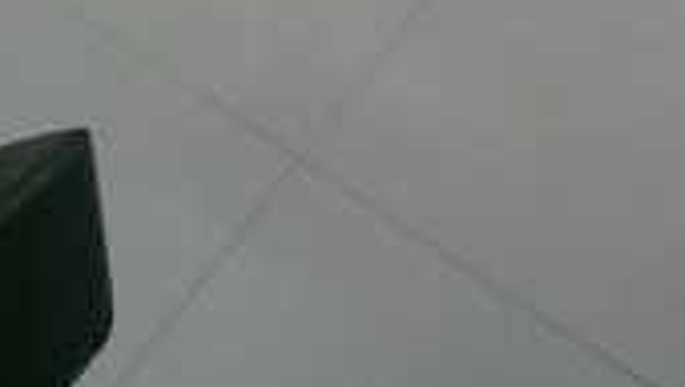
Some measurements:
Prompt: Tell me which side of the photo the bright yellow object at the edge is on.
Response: Left side, but it's black or very dark, not yellow

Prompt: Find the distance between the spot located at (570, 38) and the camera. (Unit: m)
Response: Around 0.197 m.

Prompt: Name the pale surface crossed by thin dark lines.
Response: Probably a tiled floor

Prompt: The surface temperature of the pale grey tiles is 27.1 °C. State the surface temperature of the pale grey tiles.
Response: 27.1 °C

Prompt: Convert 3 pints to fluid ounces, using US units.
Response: Three US pints equal 48 US fluid ounces.

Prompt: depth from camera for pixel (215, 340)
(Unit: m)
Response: Around 0.189 m.

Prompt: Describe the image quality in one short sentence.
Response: The image is dim, soft and low in resolution.

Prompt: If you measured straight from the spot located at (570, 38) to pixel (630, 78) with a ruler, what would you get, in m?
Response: Around 0.017 m.

